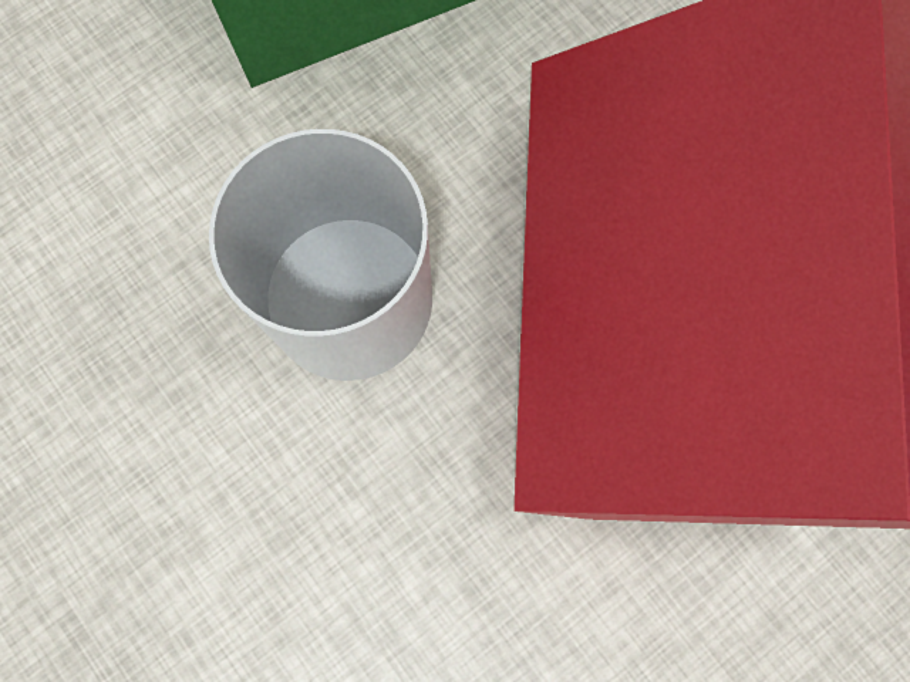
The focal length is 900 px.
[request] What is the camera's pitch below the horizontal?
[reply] 77°
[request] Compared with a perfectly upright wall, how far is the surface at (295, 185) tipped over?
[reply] 1°
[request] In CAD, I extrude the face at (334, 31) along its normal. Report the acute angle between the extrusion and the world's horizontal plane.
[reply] 0°
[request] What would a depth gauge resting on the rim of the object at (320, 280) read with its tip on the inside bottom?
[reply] 6 cm
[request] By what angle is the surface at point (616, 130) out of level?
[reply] 40°
